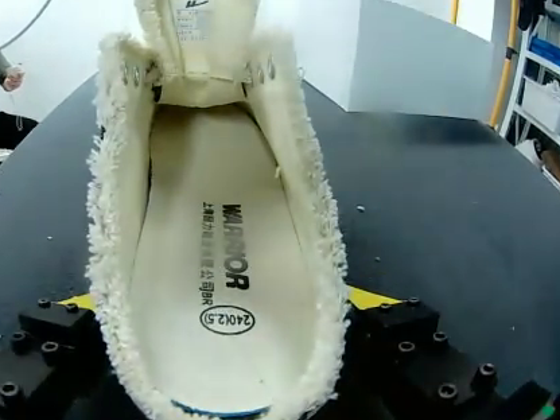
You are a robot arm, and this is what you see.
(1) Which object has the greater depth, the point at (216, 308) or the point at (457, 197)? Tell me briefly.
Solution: The point at (457, 197) sits farther back.
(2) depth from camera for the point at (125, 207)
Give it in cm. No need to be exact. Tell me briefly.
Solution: It's 8cm away.
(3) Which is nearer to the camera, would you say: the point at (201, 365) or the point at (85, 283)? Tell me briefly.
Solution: I'd say the point at (201, 365).
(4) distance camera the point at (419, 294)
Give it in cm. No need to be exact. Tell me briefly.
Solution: 13cm, roughly.
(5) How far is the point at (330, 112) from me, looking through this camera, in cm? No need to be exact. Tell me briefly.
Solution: About 31cm from the camera.
